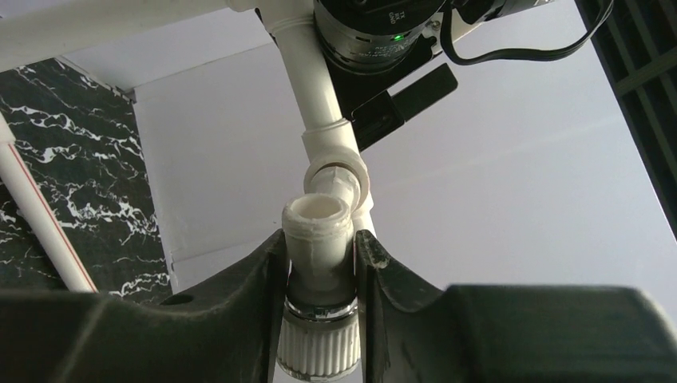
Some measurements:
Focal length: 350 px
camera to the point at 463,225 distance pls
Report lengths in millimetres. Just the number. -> 677
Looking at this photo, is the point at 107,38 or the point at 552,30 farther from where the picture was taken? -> point at 552,30
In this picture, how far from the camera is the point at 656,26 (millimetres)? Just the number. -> 1807
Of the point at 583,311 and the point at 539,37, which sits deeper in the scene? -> point at 539,37
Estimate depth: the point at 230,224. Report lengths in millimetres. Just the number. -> 703
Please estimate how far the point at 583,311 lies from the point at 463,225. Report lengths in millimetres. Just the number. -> 683
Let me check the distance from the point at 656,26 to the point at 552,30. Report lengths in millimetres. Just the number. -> 1728
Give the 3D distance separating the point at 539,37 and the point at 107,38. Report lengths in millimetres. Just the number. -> 793
